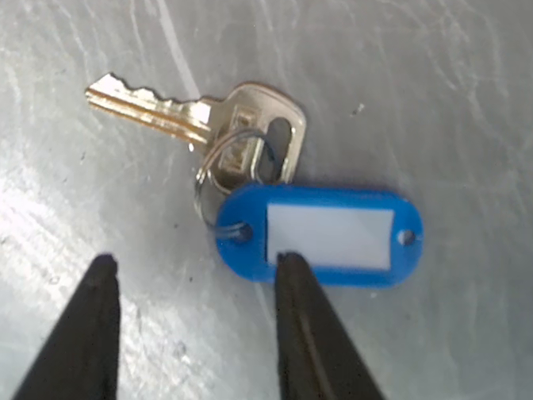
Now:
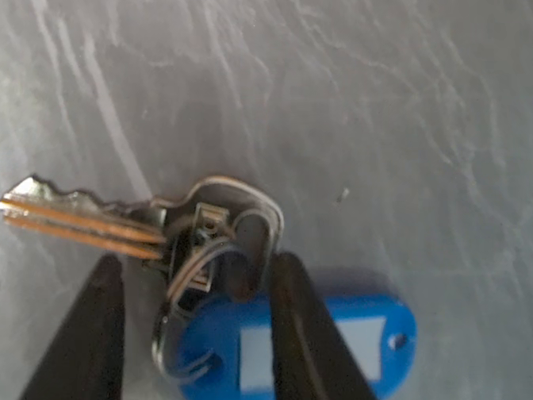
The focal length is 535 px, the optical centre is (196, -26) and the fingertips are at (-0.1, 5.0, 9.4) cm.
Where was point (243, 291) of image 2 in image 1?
[270, 178]
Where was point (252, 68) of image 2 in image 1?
[282, 0]
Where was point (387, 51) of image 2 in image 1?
out of view
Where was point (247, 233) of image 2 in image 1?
[275, 132]
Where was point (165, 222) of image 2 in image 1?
[209, 117]
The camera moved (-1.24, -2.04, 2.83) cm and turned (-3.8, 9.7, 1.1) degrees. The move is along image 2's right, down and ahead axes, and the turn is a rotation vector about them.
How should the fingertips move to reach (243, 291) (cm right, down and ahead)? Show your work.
In image 1: (270, 178)
Lens distortion: small
With the camera's turn undone = (270, 178) rotated by (3.8, -9.7, -1.1) degrees = (182, 136)
Parallax in y = 136 - 291 = -155 px
Pixels from centre = 136 - (-26) = 162 px
Depth = (focal length * move down - pixels from centre * move ahead) / parallax = (535 * (-2.04) - 162 * 2.83) / (-155) = (-1091.4 - 458.46) / (-155) = -1549.86 / (-155) = 10.0 cm
Right of the camera ≈ 0.9 cm
Down from the camera ≈ 5.6 cm
Offset = (right, down, depth) - fingertips = (0.9, 5.6, 10.0) - (-0.1, 5.0, 9.4) = (1.0, 0.6, 0.6) cm
Between the fingers? yes
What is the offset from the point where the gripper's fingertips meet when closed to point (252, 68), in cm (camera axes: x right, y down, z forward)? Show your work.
In image 1: (282, 0)
Lens distortion: small
With the camera's turn undone = (282, 0) rotated by (3.8, -9.7, -1.1) degrees = (191, -36)
Parallax in y = -36 - 68 = -104 px
Pixels from centre = -36 - (-26) = -10 px
Depth = (focal length * move down - pixels from centre * move ahead) / parallax = (535 * (-2.04) - (-10) * 2.83) / (-104) = (-1091.4 - (-28.3)) / (-104) = -1063.1 / (-104) = 10.2 cm
Right of the camera = (x - centre x) * depth / focal length = (252 - 196) * 10.2 / 535 = 1.1 cm
Down from the camera = (y - centre y) * depth / focal length = (68 - (-26)) * 10.2 / 535 = 1.8 cm
Offset = (right, down, depth) - fingertips = (1.1, 1.8, 10.2) - (-0.1, 5.0, 9.4) = (1.2, -3.2, 0.8) cm
Between the fingers? no
